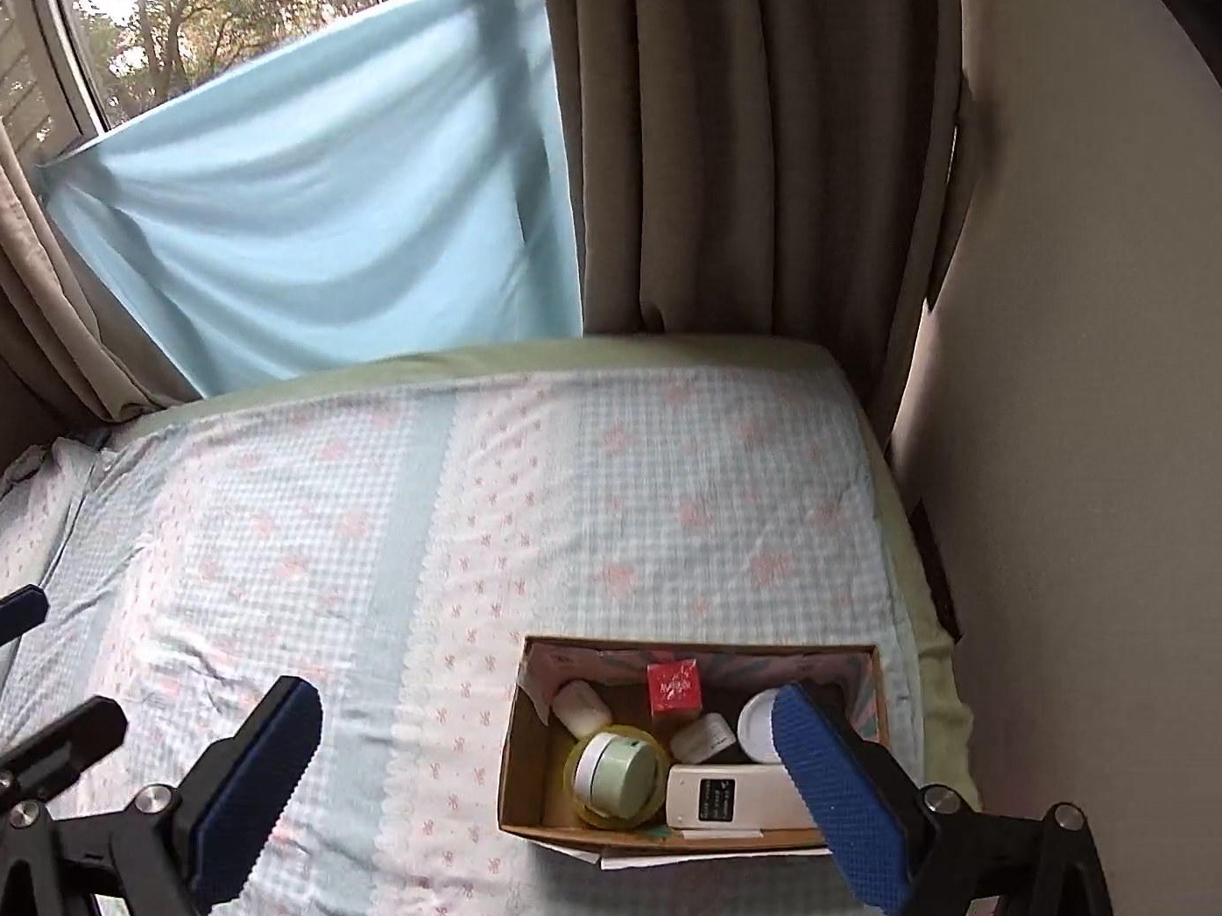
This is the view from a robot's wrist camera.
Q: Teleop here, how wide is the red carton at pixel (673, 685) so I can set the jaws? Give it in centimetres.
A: The red carton at pixel (673, 685): about 4.3 centimetres.
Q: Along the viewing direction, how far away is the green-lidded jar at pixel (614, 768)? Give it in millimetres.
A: 399 millimetres, roughly.
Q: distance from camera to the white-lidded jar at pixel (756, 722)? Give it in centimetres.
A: It's roughly 42.7 centimetres from the lens.
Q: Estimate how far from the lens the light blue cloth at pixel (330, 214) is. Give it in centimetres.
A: It's 86.1 centimetres away.
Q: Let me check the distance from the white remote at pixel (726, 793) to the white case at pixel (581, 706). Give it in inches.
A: Roughly 6.6 inches in a straight line.
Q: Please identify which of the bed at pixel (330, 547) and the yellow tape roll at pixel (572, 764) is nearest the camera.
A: The yellow tape roll.
